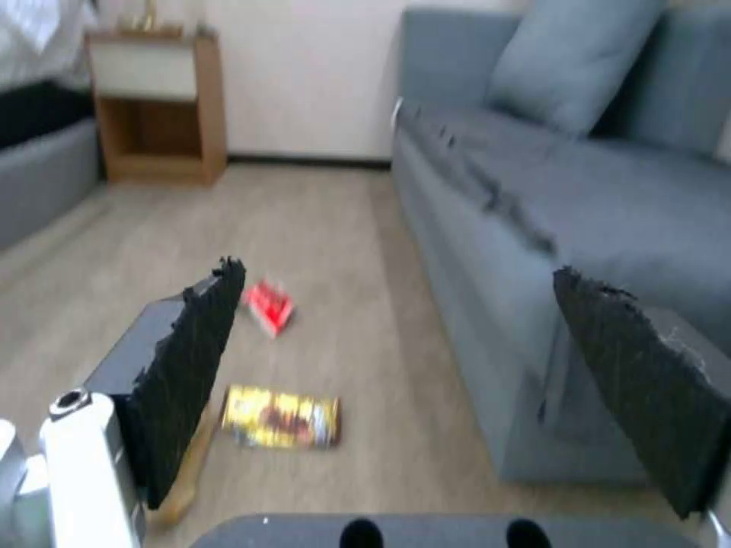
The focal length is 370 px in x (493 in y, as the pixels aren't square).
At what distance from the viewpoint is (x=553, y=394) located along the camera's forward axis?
46.2 centimetres

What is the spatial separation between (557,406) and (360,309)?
0.57 meters

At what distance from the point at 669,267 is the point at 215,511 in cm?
65.8

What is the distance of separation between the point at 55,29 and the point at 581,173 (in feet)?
4.88

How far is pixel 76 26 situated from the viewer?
140.2 cm

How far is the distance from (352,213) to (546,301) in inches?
41.81

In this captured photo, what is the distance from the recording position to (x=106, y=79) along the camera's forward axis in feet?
4.55

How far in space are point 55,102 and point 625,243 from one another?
5.439ft

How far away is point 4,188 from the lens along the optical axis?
40.43 inches

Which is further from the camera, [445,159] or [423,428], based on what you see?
[445,159]

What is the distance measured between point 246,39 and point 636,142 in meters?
1.56

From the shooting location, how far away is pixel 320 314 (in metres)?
0.94

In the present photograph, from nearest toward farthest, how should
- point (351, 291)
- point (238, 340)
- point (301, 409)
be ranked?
point (301, 409) → point (238, 340) → point (351, 291)

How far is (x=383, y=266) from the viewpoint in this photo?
3.772ft

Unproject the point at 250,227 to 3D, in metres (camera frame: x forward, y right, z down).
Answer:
(1.295, -0.407, -0.128)

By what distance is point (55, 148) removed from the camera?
1201mm

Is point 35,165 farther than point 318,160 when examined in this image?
No

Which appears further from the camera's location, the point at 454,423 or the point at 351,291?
the point at 351,291

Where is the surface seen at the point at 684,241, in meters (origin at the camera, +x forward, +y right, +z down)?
(0.502, 0.431, -0.035)

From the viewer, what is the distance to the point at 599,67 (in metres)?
1.06

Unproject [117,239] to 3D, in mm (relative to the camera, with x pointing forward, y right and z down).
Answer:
(1157, -782, -86)

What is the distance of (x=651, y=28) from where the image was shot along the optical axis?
1017 millimetres

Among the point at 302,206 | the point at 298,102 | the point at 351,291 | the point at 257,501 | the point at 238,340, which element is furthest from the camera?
the point at 298,102
